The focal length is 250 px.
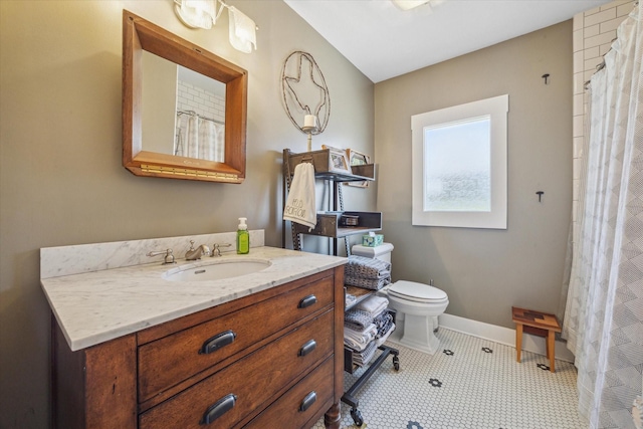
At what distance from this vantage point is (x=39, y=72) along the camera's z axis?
0.82 metres

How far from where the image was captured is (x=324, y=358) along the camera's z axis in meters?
1.08

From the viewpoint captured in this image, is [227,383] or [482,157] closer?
[227,383]

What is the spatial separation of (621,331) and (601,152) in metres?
0.92

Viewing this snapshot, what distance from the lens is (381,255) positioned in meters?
2.16

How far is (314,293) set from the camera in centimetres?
102

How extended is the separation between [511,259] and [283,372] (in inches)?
79.4

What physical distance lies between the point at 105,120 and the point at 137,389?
93 cm

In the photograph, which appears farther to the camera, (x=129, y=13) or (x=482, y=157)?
(x=482, y=157)

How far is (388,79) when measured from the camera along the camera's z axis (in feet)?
8.57

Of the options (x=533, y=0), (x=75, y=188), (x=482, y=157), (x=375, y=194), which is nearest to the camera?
(x=75, y=188)

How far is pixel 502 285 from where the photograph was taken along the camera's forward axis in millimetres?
2059

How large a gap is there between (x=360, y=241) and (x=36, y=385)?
79.5 inches

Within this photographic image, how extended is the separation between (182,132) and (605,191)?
2027 mm

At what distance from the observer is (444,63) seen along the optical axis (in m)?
2.30

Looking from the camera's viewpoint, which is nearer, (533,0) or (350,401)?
(350,401)

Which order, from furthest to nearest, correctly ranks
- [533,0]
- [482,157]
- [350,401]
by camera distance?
[482,157] > [533,0] > [350,401]

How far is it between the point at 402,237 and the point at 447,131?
1070 millimetres

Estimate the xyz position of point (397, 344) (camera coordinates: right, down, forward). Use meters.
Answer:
(0.61, 1.04, 2.02)

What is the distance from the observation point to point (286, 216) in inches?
56.8

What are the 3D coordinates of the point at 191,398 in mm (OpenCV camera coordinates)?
(-330, 466, 641)

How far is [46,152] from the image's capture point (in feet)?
2.74

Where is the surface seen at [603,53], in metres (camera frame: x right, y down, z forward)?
(1.85, -1.06, 1.66)
